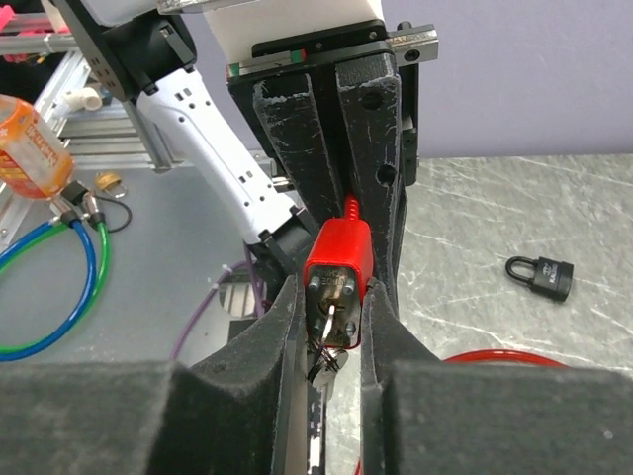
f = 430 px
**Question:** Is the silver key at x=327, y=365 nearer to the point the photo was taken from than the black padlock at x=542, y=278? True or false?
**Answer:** true

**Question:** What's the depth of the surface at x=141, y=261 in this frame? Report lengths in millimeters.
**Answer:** 674 millimeters

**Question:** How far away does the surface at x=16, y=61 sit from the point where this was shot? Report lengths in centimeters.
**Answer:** 114.6 centimeters

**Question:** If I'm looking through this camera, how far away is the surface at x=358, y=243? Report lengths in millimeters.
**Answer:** 137 millimeters

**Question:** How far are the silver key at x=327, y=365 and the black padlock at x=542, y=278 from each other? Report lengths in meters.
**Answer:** 0.535 meters

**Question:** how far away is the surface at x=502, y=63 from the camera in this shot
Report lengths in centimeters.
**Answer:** 64.1 centimeters

